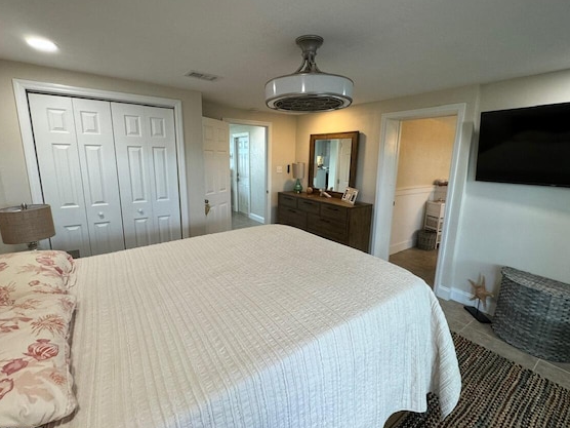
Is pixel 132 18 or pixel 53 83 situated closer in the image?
pixel 132 18

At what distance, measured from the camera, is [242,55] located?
1.84 meters

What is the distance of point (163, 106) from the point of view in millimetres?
2750

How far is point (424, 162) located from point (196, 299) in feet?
13.5

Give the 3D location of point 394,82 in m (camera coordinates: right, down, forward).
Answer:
(1.04, -1.27, 2.43)

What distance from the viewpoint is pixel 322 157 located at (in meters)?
4.05

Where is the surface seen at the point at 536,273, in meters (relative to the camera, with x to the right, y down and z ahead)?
(2.21, 0.52, 2.27)

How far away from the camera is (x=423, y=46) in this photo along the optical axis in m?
1.64

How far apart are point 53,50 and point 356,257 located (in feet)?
8.54

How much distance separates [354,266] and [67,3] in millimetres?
2071

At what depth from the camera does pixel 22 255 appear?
1.30 metres

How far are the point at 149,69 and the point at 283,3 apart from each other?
153 cm

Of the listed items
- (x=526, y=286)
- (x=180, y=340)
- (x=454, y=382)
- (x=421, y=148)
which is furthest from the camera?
(x=421, y=148)

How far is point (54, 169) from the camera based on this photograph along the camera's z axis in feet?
7.58

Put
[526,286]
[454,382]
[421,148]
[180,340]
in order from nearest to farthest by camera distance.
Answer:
1. [180,340]
2. [454,382]
3. [526,286]
4. [421,148]

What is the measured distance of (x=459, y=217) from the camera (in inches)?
105

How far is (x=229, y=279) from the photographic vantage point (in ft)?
4.70

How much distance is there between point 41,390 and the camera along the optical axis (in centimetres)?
64

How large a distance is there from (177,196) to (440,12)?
2.84 meters

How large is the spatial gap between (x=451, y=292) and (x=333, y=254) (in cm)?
191

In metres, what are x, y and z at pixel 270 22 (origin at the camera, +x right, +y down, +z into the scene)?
(-0.08, -1.06, 1.37)

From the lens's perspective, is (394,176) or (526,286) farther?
(394,176)

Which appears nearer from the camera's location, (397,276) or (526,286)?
(397,276)
